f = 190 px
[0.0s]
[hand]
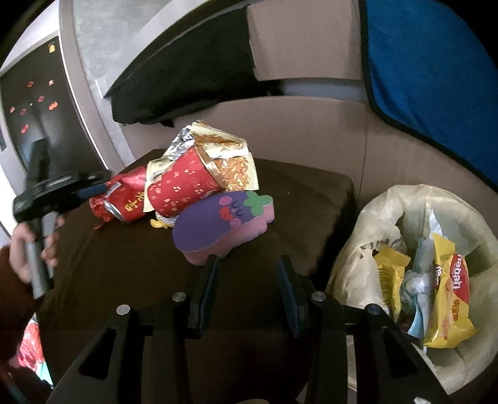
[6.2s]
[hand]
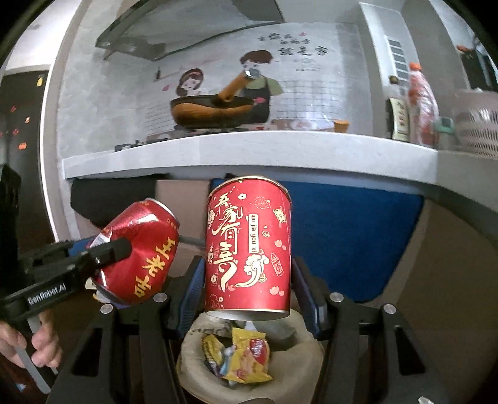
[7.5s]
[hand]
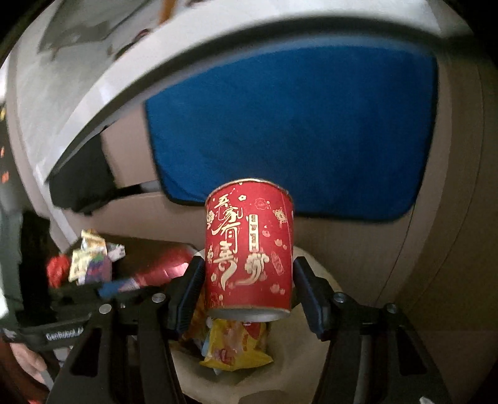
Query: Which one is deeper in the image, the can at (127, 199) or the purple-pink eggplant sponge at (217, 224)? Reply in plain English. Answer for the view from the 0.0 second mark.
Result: Of the purple-pink eggplant sponge at (217, 224) and the can at (127, 199), the one with the larger depth is the can.
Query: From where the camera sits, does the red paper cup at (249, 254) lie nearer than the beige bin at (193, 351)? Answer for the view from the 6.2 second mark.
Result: Yep.
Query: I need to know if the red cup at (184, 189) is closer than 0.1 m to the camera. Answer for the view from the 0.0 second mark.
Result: Nope.
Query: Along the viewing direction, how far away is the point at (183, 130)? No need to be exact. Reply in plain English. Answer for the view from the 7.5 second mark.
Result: By my estimate, the point at (183, 130) is 0.22 m from the camera.
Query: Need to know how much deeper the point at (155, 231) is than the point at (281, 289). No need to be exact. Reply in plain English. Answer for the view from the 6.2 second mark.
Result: The depth gap between the point at (281, 289) and the farther point at (155, 231) is 0.07 m.
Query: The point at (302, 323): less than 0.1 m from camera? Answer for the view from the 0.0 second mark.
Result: Yep.
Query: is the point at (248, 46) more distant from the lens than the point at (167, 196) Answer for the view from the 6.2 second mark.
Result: Yep.
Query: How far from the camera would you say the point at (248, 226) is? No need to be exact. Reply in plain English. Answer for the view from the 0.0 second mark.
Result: From the lens, the point at (248, 226) is about 0.19 m away.
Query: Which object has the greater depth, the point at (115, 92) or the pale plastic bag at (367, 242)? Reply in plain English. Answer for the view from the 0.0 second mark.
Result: As for the point at (115, 92) and the pale plastic bag at (367, 242), the farther away is the point at (115, 92).
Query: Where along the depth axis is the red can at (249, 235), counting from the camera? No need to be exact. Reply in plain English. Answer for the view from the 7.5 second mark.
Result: The red can at (249, 235) lies at roughly 0.10 m from the camera.
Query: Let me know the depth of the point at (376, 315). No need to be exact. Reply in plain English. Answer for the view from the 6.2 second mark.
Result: The z-distance from the camera to the point at (376, 315) is 0.07 m.
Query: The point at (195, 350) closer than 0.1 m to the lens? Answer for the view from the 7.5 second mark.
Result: Nope.
